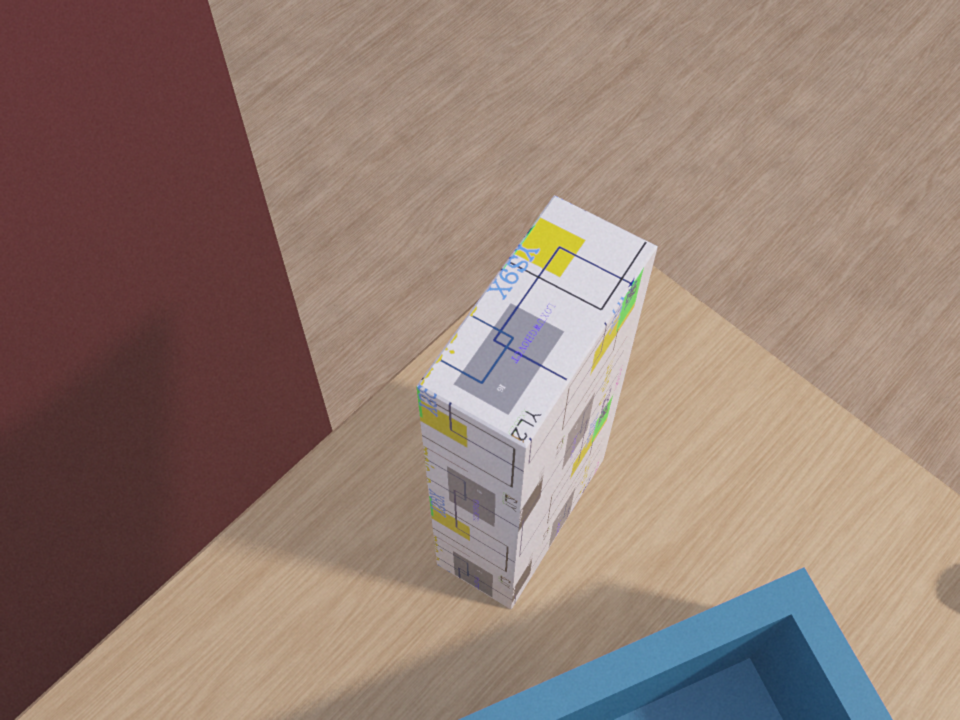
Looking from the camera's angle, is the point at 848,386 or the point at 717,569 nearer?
the point at 717,569

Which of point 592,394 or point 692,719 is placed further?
point 692,719

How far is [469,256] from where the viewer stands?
1627 millimetres

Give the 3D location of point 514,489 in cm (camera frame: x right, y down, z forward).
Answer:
(1.1, 4.2, 36.1)

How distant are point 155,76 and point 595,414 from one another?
51.5cm

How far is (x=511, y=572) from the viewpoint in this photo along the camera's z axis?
0.44 m

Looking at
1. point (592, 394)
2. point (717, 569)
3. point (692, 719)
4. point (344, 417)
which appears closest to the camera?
point (592, 394)

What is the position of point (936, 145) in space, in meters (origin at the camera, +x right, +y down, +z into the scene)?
(0.711, -0.334, 1.722)

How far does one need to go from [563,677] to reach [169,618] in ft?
0.61

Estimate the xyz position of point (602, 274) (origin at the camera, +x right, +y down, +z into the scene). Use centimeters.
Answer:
(3.9, -2.7, 35.4)

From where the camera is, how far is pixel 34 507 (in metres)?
1.03

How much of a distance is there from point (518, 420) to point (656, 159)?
1.44m

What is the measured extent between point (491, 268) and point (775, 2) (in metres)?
0.71

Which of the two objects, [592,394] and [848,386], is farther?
[848,386]

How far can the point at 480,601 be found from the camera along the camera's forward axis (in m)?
0.49

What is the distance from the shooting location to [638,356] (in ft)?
1.79

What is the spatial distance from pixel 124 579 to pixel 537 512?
0.97 m

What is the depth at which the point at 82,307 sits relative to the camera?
89.8 centimetres

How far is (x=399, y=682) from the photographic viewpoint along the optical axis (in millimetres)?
473

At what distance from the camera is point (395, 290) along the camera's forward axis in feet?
5.25

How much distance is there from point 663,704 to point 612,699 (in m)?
0.07

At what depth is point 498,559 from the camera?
0.43m

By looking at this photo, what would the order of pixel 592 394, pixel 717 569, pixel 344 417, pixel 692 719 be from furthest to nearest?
1. pixel 344 417
2. pixel 717 569
3. pixel 692 719
4. pixel 592 394
